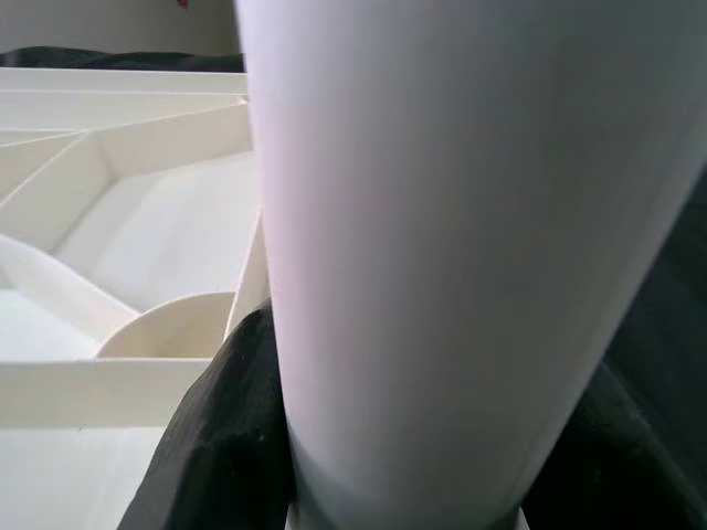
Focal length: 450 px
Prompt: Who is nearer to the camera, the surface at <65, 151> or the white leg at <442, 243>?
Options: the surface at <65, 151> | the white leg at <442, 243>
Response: the white leg at <442, 243>

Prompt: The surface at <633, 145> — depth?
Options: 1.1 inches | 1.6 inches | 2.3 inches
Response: 1.6 inches

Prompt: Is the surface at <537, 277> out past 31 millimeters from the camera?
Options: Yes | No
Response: Yes

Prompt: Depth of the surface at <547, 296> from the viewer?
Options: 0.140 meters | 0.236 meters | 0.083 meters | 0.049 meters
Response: 0.049 meters

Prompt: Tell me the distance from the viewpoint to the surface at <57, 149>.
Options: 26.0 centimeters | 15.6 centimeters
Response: 26.0 centimeters

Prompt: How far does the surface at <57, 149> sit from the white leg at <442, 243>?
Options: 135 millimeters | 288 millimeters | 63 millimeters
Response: 288 millimeters

